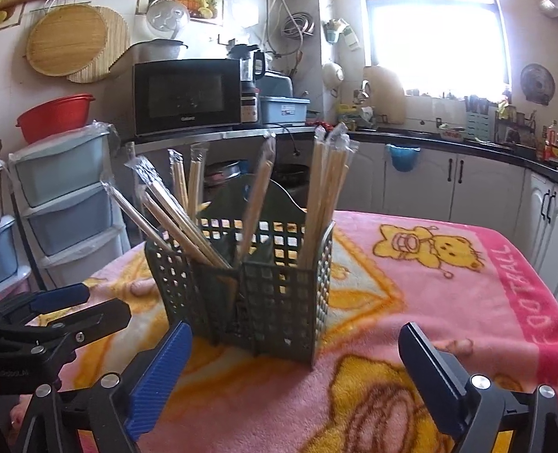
(1) I'd like the distance from the camera to point (261, 433).
Solution: 0.163m
(2) distance from camera to point (170, 373)?
Solution: 0.086m
(3) Can you tell how far point (211, 348) is from the camera?
Solution: 0.257m
(4) What's the depth to point (466, 165)?
Solution: 1.144m
(5) Point (226, 174) — depth?
Solution: 1.084m
(6) camera to point (490, 142) distance pls
Solution: 1.352m
(7) Quick one: depth of point (388, 450)?
Solution: 0.134m
